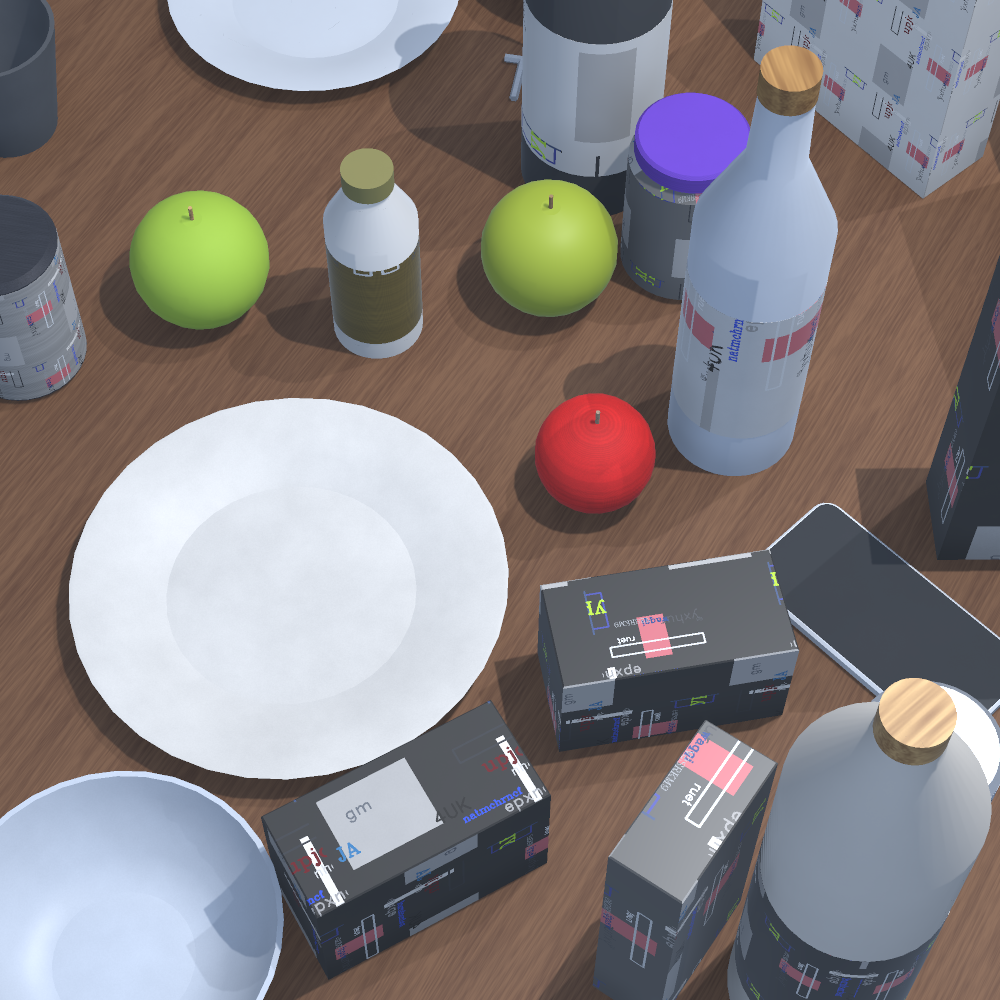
check: width of the plate at (x=288, y=588) < 10 cm?
Answer:
Nope
what is distance between the plate at (x=288, y=588) and the hex key at (x=517, y=75)
Report lengths in centimeters. No need to be exact.
Answer:
41 cm
The box at (x=681, y=867) and the bottle at (x=755, y=283): which is further from the camera?
Answer:
The bottle
With the gripper opened to 20 cm, will the bottle at (x=755, y=283) fit between the fingers?
Answer:
Yep
